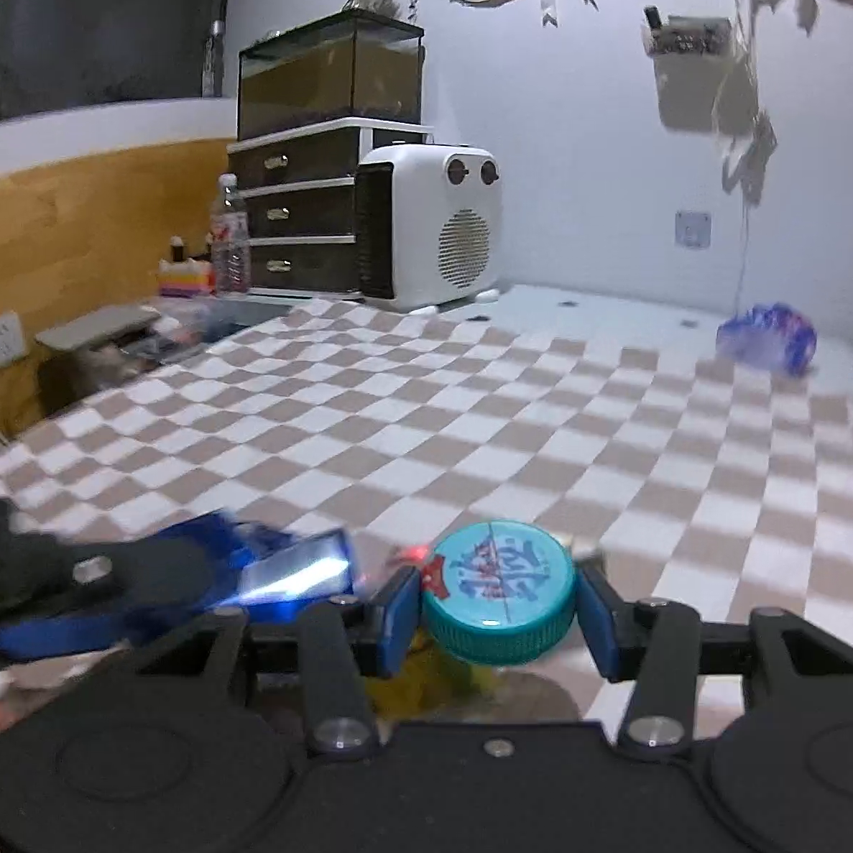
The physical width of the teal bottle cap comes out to 3.6 centimeters.
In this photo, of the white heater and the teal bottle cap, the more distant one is the white heater.
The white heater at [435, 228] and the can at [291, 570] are 56.8 centimeters apart.
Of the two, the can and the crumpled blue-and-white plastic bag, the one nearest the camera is the can.
